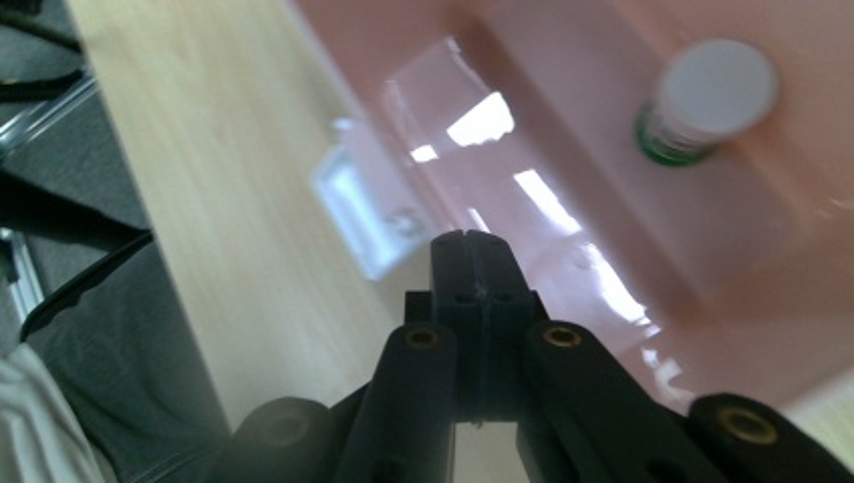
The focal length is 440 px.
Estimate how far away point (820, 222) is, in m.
0.212
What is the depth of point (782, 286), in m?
0.208
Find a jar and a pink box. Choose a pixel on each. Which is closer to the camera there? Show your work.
Jar: at (705, 99), depth ≈ 17.7 cm
Pink box: at (562, 212), depth ≈ 23.7 cm
Compare the depths: 17.7 < 23.7
Closer: jar
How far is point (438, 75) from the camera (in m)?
0.262
